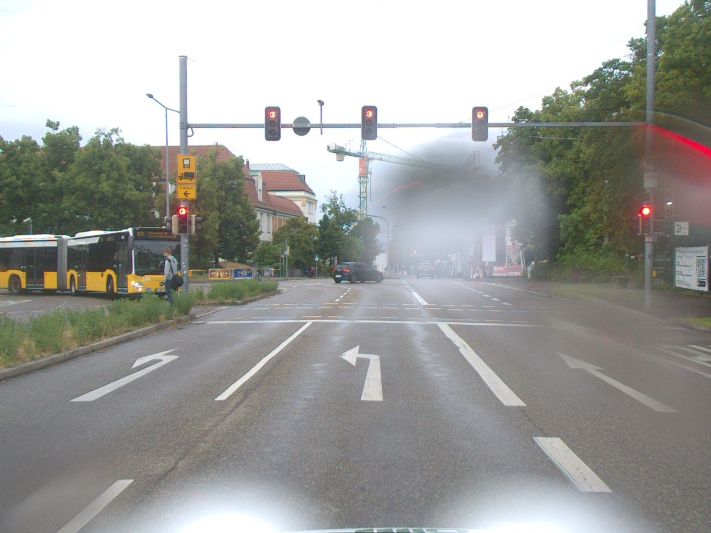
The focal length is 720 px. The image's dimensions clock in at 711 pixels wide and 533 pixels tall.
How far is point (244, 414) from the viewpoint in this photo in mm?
7117

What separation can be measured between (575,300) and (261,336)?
17.8 m

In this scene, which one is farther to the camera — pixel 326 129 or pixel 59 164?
pixel 59 164

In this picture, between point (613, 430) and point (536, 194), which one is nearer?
point (613, 430)

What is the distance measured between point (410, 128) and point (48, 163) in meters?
65.1

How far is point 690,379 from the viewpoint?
32.3 feet

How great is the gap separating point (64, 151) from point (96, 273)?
45.7 m

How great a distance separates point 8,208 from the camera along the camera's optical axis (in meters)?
75.5

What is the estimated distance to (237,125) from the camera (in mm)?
23353

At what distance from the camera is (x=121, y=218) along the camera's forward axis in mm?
69482

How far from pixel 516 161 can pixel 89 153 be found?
38.3 m

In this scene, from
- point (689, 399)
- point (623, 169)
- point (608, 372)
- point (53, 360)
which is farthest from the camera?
point (623, 169)

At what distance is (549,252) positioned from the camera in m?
59.6

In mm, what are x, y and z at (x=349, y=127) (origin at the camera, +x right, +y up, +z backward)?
(-183, 4294, -23193)

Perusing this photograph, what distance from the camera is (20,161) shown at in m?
66.7

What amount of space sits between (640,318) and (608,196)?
1132 cm

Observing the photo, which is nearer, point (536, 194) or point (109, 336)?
point (109, 336)

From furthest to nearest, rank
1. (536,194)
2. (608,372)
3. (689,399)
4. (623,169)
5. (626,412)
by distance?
(536,194)
(623,169)
(608,372)
(689,399)
(626,412)

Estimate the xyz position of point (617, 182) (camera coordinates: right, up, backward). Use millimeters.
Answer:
(11809, 3620, -32042)

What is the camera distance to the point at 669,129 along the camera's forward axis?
2560cm

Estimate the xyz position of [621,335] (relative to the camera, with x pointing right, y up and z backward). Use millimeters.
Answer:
(5812, -1434, -15570)

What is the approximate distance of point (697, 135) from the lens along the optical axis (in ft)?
78.1

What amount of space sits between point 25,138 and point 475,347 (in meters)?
67.0
